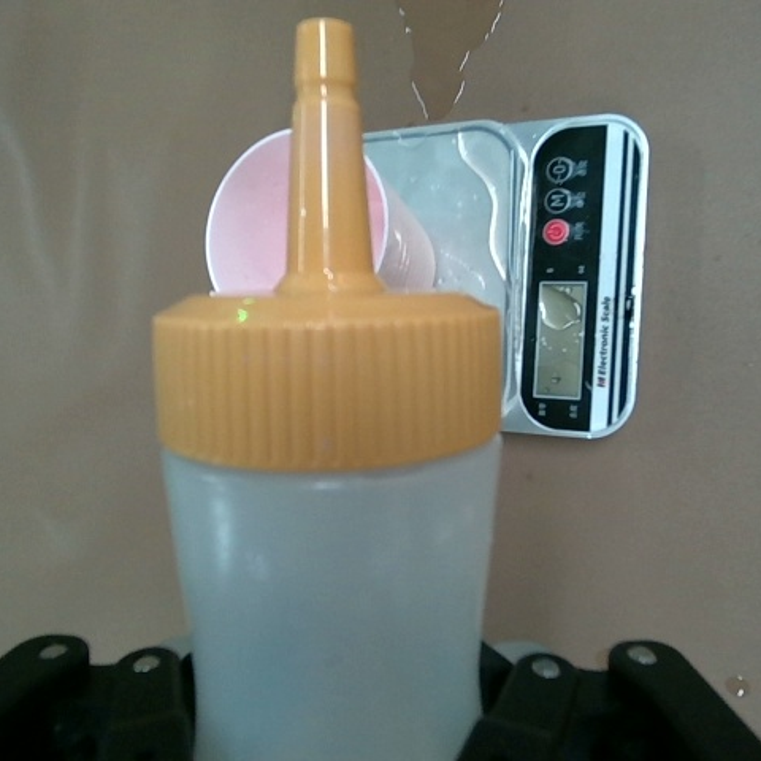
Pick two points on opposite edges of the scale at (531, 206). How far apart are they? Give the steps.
True size ~ 14.3 cm
Opposite edges: (505, 126), (520, 431)
Apparent size = sqrt((520 - 505)**2 + (431 - 126)**2) = 305 px
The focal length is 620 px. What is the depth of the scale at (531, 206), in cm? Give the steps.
Depth = focal length * true size / apparent size = 620 * 14.3 / 305 = 29.1 cm
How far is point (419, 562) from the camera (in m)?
0.08
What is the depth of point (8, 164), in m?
0.45
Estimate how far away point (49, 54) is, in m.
0.43
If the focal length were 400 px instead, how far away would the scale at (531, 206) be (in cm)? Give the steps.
Depth = focal length * true size / apparent size = 400 * 14.3 / 305 = 18.8 cm
